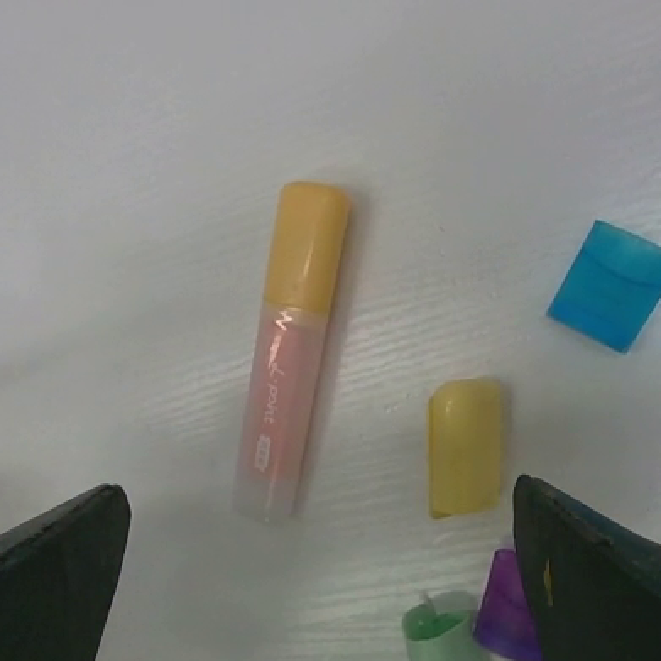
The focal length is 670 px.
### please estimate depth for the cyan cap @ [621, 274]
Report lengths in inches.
It's about 7.3in away.

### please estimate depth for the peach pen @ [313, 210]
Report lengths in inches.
It's about 8.3in away.

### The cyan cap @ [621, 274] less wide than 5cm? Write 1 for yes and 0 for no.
1

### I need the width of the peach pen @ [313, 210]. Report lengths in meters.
About 0.022m, judging by the image.

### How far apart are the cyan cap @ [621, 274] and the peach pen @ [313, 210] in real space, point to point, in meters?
It comes to 0.094m.

